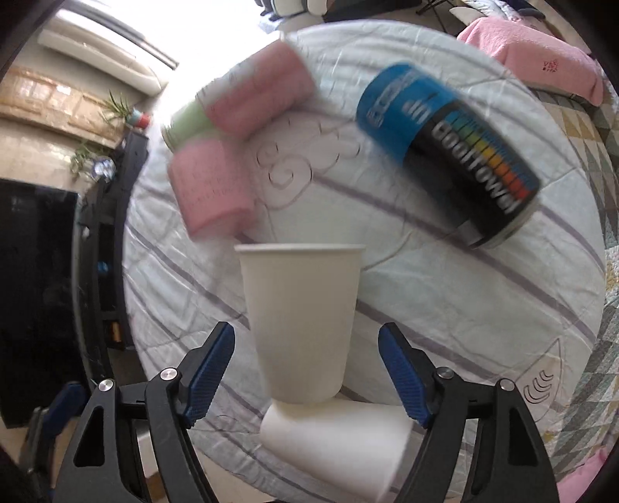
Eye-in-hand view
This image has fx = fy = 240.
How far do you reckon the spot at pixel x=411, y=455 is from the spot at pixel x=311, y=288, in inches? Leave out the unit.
6.5
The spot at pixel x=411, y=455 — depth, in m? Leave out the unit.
0.130
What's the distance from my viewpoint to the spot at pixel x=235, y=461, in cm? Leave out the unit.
18.8
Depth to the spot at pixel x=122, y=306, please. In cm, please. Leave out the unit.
110.1
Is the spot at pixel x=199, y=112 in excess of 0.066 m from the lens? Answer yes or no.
yes
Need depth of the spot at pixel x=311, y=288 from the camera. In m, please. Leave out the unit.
0.105
